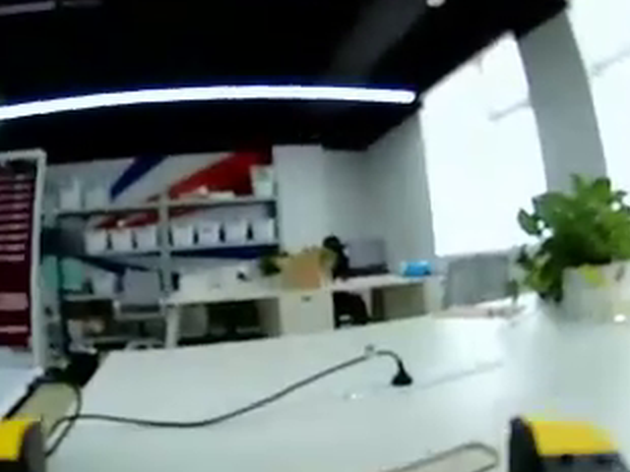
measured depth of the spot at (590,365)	56 cm.
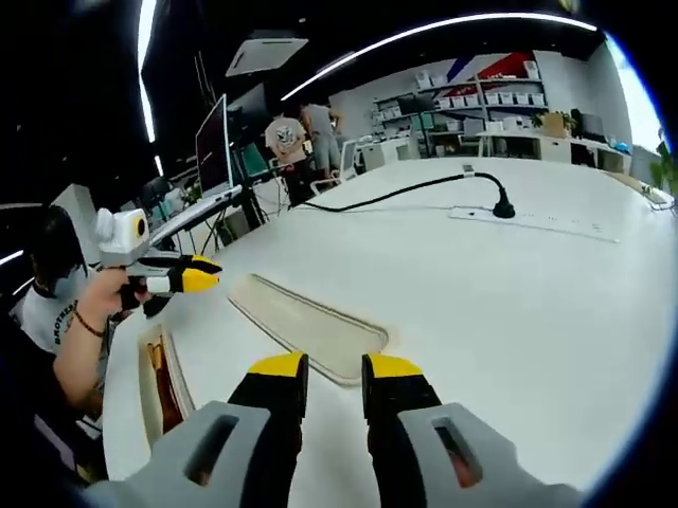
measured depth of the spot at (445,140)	380 cm.
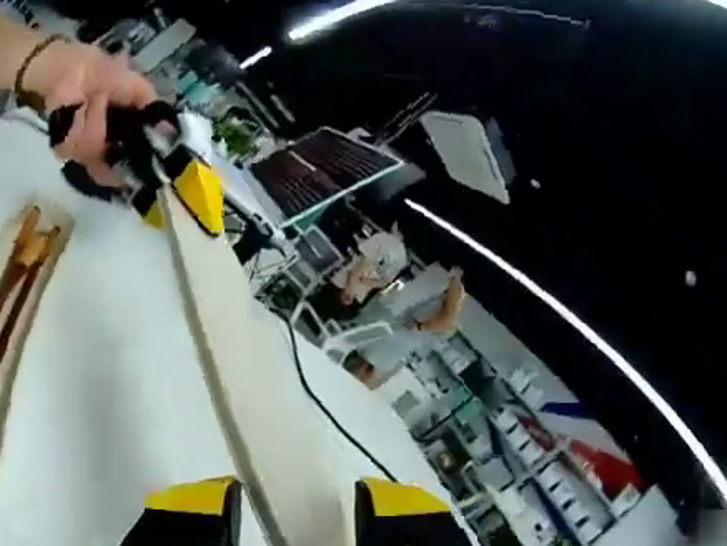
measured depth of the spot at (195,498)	7 cm.
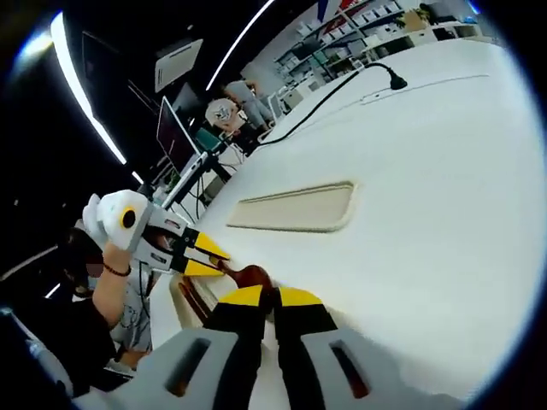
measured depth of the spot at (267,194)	28 cm.
